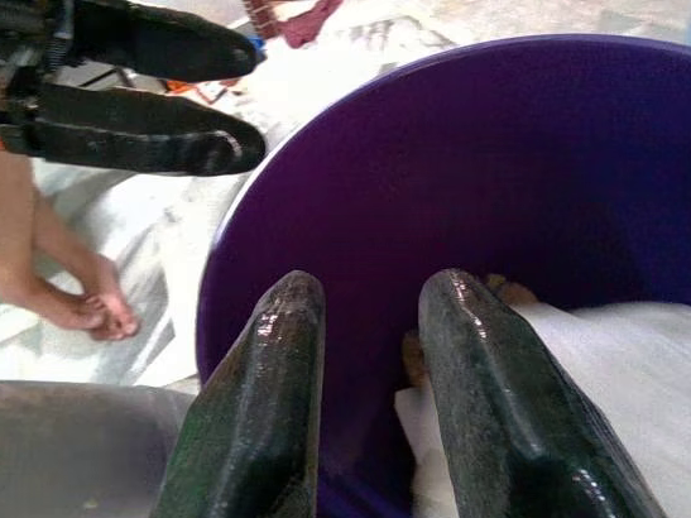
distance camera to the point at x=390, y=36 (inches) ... 52
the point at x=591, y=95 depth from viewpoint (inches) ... 11
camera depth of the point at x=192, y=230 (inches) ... 43
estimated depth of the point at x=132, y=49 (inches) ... 9
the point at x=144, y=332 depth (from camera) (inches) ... 38
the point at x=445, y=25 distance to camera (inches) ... 50
